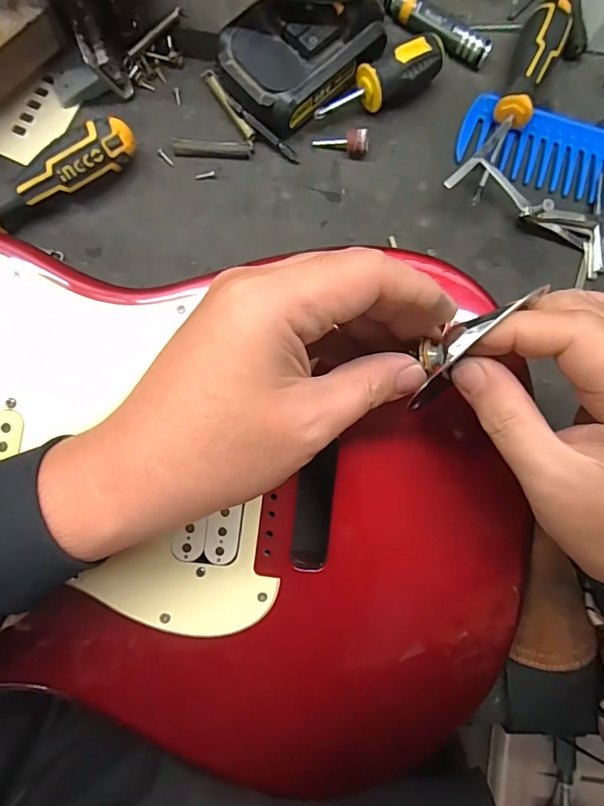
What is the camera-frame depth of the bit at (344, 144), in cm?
32.1
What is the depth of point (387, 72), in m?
0.31
